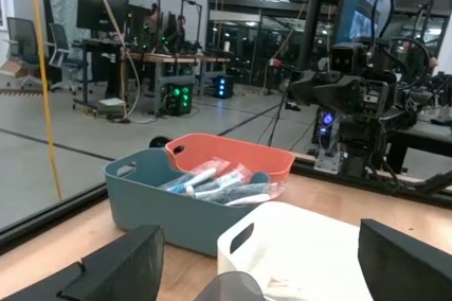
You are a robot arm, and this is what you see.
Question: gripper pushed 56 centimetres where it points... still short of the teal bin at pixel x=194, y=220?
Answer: No.

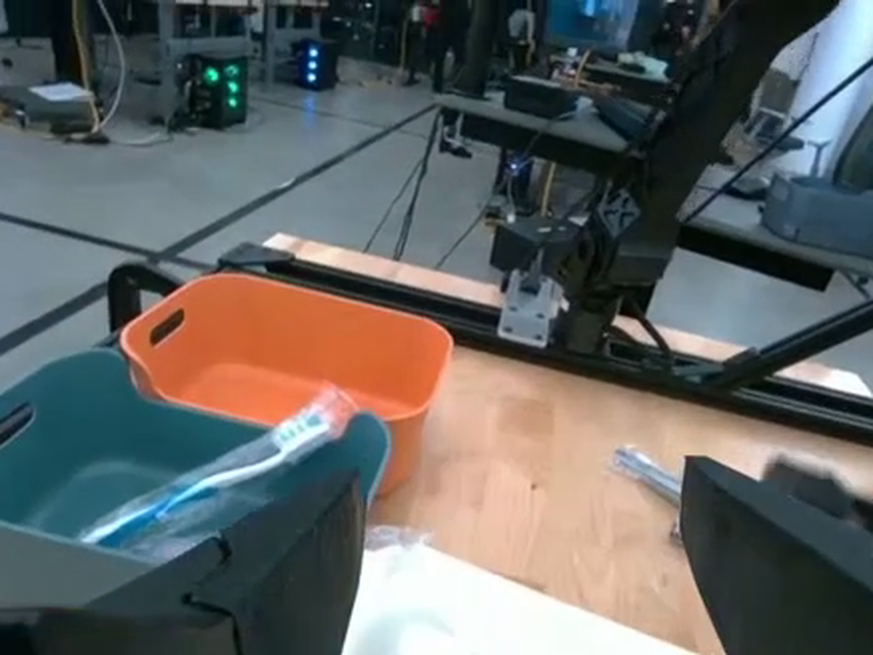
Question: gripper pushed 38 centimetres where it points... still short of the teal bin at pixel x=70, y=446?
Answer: No.

